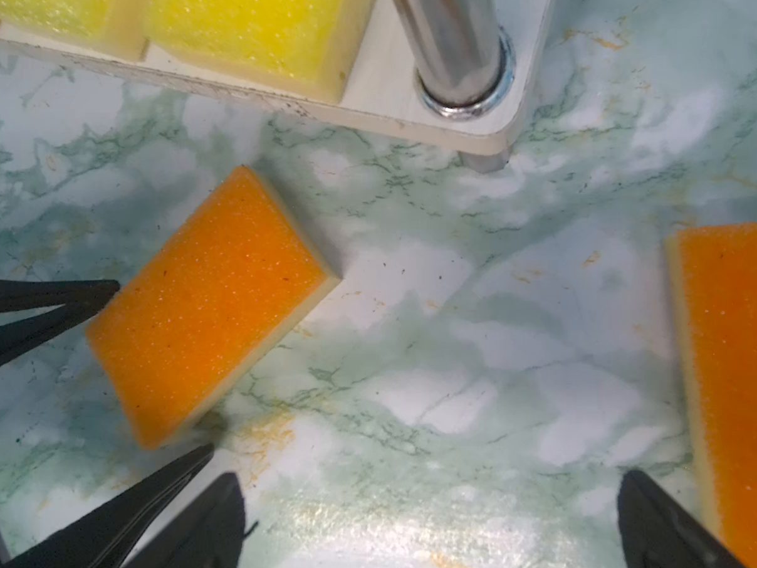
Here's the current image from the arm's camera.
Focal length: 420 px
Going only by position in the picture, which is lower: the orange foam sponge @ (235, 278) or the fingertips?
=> the fingertips
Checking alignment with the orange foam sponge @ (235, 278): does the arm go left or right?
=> left
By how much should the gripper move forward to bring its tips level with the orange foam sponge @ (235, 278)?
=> around 10.7 centimetres
